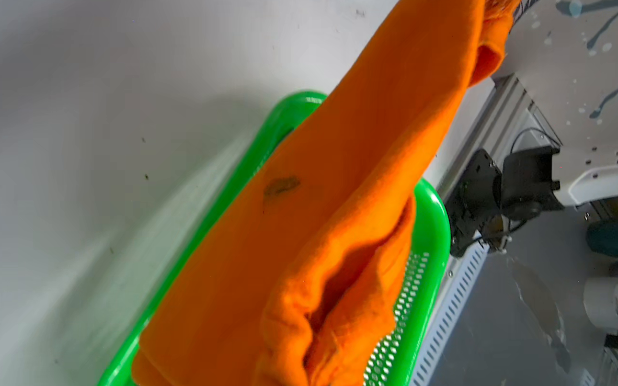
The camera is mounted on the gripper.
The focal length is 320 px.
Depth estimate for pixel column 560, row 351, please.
About 0.604 metres
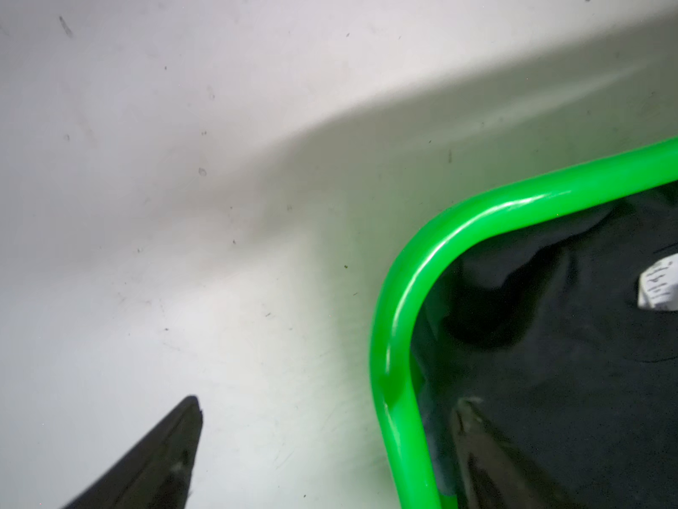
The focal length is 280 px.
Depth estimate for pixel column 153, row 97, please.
About 0.172 metres
